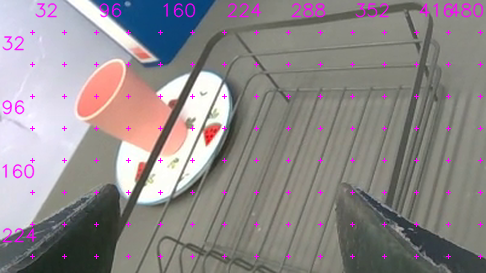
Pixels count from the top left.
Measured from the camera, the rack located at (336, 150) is 0.48 meters away.
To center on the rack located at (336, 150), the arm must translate right.
